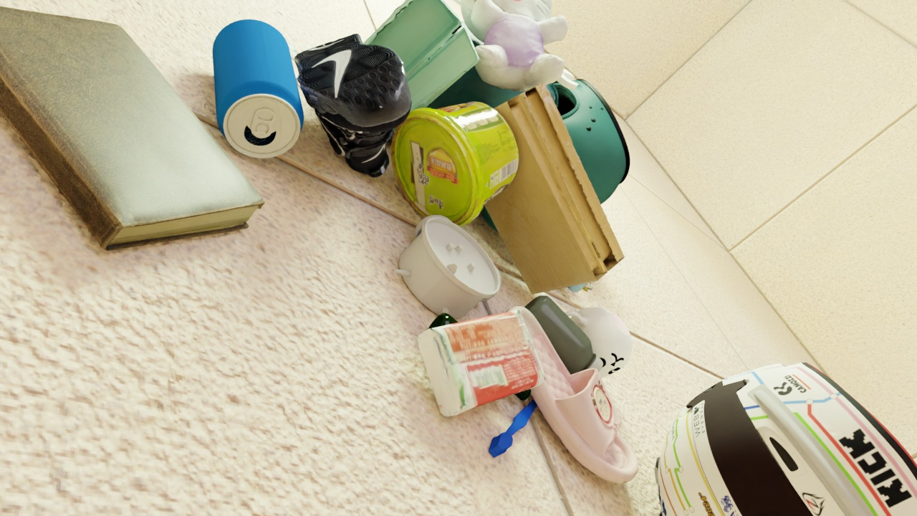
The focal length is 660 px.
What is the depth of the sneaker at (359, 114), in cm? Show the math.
Edges: (357, 34), (358, 172)
True size parallel to the image plane ~ 15.0 cm
Size in pixels = sqrt((358 - 357)**2 + (172 - 34)**2) = 138 px
Depth = focal length * true size / size in pixels = 660 * 15.0 / 138 = 71.7 cm
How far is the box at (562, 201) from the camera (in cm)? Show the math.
Edges: (502, 105), (581, 286)
True size parallel to the image plane ~ 25.7 cm
Size in pixels = sqrt((581 - 502)**2 + (286 - 105)**2) = 197 px
Depth = focal length * true size / size in pixels = 660 * 25.7 / 197 = 86.1 cm
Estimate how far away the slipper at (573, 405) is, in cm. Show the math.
Edges: (523, 306), (611, 482)
True size parallel to the image plane ~ 21.0 cm
Size in pixels = sqrt((611 - 523)**2 + (482 - 306)**2) = 197 px
Depth = focal length * true size / size in pixels = 660 * 21.0 / 197 = 70.4 cm
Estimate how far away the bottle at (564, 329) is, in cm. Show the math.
Edges: (538, 295), (588, 368)
True size parallel to the image plane ~ 10.4 cm
Size in pixels = sqrt((588 - 538)**2 + (368 - 295)**2) = 88 px
Depth = focal length * true size / size in pixels = 660 * 10.4 / 88 = 78.0 cm
